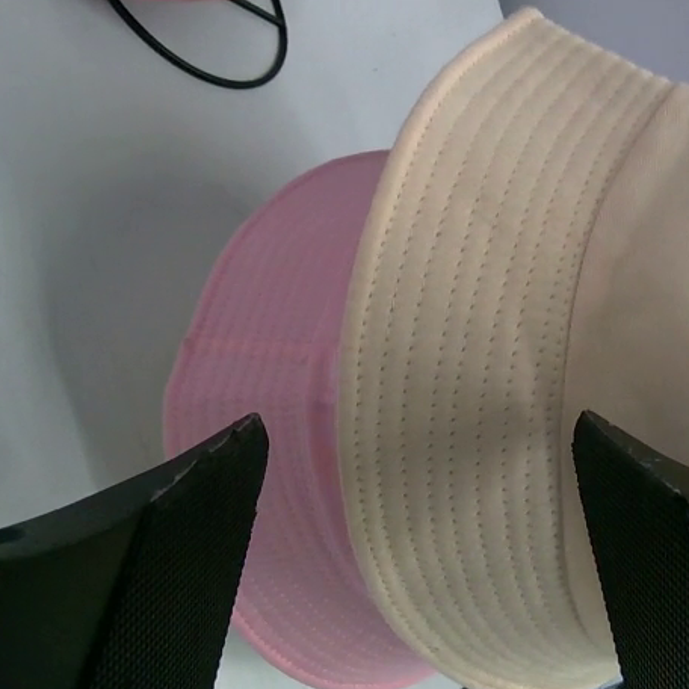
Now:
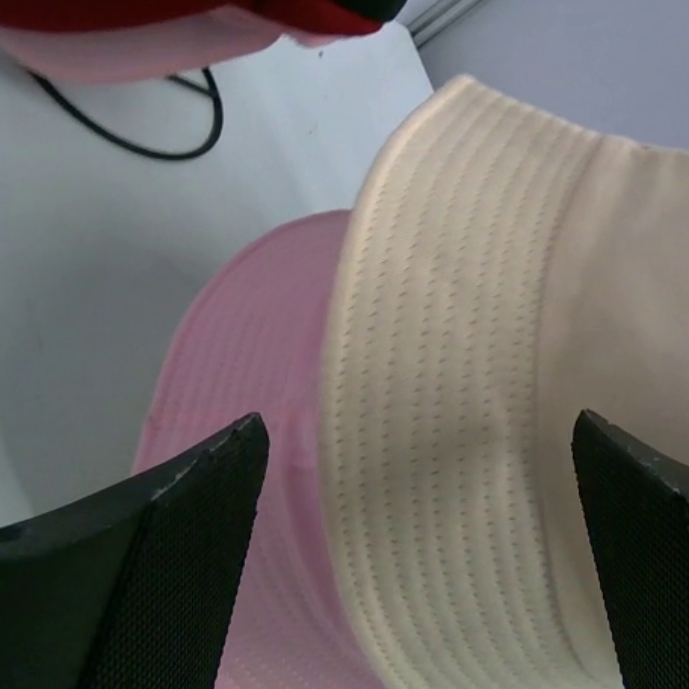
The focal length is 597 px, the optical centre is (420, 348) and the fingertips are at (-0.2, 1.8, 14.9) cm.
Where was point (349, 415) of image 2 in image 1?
[372, 356]
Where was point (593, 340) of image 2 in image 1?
[633, 300]
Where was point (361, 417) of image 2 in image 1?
[384, 356]
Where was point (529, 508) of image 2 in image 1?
[545, 470]
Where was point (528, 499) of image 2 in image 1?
[547, 458]
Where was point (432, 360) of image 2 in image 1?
[463, 305]
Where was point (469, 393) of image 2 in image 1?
[496, 343]
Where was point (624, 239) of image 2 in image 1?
[682, 196]
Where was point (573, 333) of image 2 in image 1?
[613, 291]
